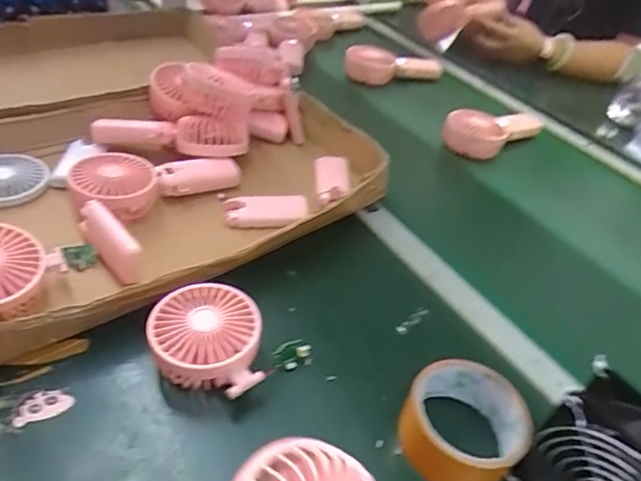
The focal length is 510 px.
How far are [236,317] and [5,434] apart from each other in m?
0.184

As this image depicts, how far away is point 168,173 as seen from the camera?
0.575m

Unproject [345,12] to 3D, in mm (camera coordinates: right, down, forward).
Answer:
(54, -490, 1099)

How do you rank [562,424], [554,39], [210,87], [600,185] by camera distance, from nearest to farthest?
[562,424] < [210,87] < [600,185] < [554,39]

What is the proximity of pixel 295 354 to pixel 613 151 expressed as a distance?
0.676 metres

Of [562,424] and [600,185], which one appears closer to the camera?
[562,424]

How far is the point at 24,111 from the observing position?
0.580 meters

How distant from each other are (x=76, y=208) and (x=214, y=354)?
21.4 cm

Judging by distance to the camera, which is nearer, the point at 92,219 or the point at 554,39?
the point at 92,219

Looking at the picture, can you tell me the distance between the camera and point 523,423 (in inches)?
15.11

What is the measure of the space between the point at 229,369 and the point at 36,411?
0.146 m

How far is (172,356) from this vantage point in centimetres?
39.8

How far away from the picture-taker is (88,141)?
1.989ft

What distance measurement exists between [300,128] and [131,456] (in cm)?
48.4

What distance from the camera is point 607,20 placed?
43.55 inches

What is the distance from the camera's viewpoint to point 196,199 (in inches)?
23.01

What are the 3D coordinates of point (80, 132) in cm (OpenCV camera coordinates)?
(-28.4, -12.7, 60.6)

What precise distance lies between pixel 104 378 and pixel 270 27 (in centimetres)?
83.5

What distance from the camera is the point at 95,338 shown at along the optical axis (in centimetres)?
44.1

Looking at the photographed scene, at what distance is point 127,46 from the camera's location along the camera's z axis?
0.836 m

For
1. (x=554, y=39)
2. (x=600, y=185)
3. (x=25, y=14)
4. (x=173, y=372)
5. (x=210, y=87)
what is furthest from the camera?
(x=554, y=39)

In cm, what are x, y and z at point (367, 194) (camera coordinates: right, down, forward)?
(5.5, -5.3, 59.0)

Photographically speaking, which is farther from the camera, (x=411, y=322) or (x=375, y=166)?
(x=375, y=166)
